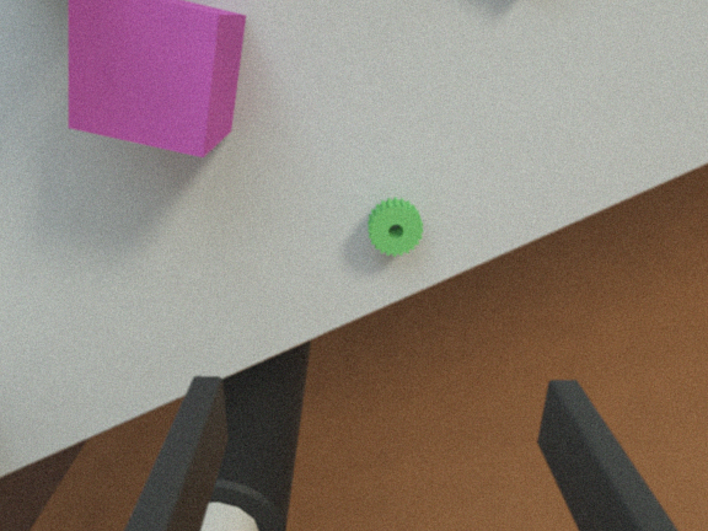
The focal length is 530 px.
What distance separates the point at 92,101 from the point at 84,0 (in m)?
0.035

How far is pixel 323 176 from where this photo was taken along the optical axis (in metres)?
0.269

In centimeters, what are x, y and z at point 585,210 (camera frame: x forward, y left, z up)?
(27.7, -12.1, 2.9)

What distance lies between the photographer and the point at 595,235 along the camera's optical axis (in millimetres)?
901

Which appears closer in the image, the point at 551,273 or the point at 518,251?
the point at 551,273

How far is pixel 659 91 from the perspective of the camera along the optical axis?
0.252 m

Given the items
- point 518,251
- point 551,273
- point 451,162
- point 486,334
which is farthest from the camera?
point 518,251

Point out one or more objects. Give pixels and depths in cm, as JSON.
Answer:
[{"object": "gear", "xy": [398, 235], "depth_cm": 27.2}, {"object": "block", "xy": [151, 66], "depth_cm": 19.6}]

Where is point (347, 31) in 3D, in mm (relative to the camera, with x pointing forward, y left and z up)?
(240, 3, 108)

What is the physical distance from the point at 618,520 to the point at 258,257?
0.225 metres

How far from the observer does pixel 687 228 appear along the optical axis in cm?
80.0

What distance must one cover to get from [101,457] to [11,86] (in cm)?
102.6

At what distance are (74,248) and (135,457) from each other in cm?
86.4

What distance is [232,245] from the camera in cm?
28.6

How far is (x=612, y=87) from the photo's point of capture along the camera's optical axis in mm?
251

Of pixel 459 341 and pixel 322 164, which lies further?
pixel 459 341

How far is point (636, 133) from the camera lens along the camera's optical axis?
260 mm

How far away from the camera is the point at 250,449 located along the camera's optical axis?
0.367 m
